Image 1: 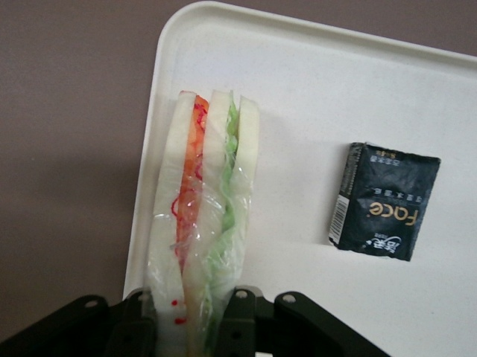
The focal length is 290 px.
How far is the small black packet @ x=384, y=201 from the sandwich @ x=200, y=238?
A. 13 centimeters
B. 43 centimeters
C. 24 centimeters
A
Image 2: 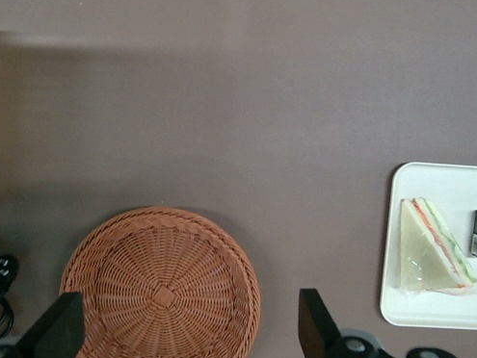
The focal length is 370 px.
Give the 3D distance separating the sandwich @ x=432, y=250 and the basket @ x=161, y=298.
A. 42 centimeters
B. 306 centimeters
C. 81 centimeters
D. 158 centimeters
A
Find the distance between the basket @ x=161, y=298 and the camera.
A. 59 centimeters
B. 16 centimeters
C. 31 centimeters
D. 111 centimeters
A
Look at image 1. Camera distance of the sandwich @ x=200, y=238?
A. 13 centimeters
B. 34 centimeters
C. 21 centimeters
A
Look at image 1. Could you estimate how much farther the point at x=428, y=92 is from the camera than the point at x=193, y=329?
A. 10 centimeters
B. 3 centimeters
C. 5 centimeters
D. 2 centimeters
A
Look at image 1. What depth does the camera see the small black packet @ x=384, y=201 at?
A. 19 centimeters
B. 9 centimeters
A
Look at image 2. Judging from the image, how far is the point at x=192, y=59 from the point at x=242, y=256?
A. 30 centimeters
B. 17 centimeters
A
